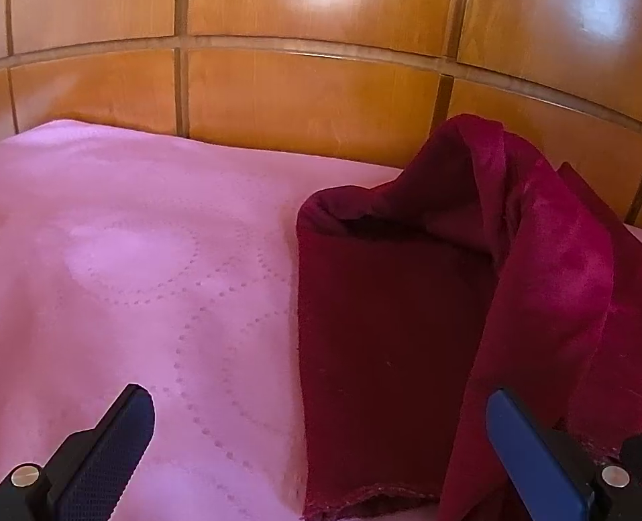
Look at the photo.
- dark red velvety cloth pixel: (389, 332)
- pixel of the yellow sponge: Not in the image.
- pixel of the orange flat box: Orange flat box not found.
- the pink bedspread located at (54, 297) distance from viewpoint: 26.8 centimetres.
